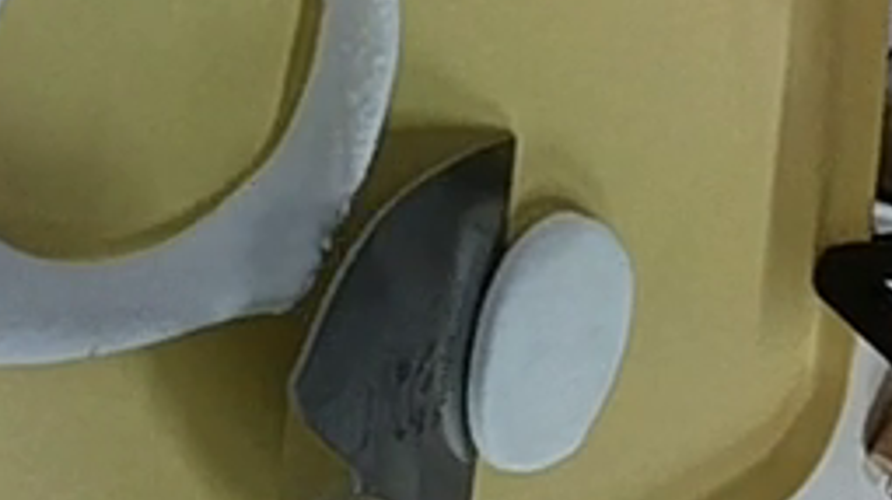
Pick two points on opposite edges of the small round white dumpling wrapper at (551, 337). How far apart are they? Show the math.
Real size ≈ 5.3 cm
Edges: (525, 472), (577, 211)
Size in the image = √((577 − 525)² + (472 − 211)²) = 266 px
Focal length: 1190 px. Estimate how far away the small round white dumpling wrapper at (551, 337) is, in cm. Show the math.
Depth = focal length × real size / size in the image = 1190 × 5.3 / 266 = 23.7 cm
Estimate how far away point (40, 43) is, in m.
0.167
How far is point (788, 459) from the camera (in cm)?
33.9
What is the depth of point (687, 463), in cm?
30.7
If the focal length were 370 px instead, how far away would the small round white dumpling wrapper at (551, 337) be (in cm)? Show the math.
Depth = focal length × real size / size in the image = 370 × 5.3 / 266 = 7.4 cm
